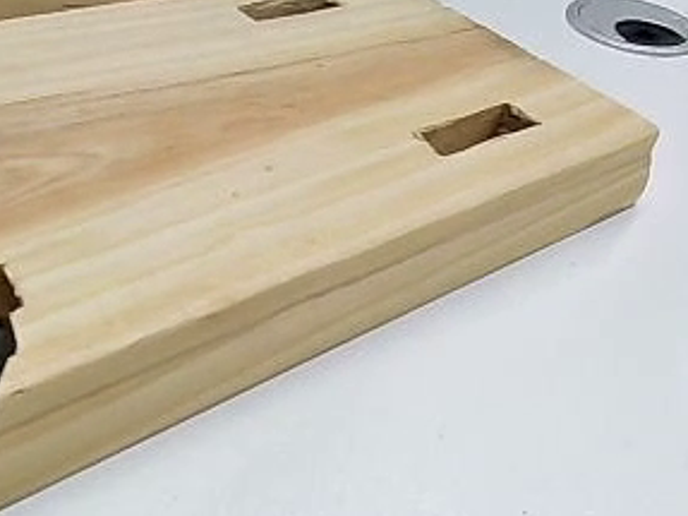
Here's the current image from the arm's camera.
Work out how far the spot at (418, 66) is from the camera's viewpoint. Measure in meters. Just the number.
0.218
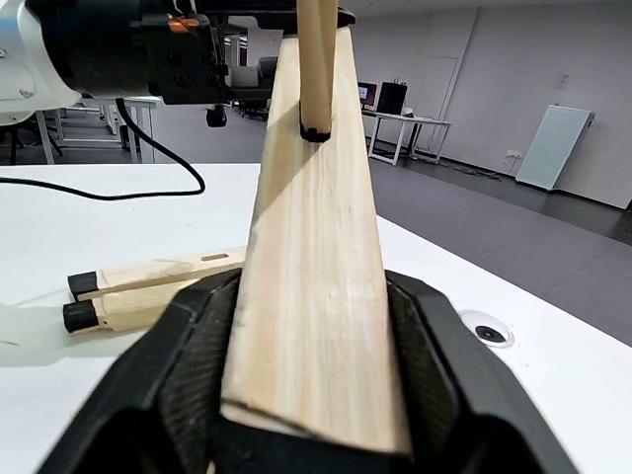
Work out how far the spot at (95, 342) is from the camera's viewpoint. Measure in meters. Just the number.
0.235
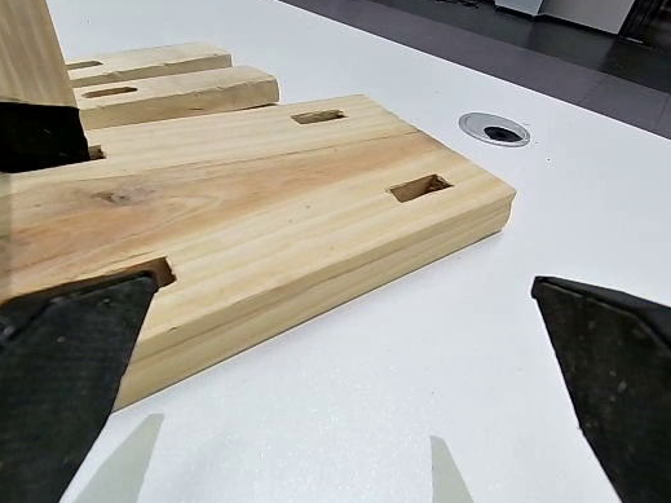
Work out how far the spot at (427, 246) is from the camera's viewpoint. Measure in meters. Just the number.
0.180
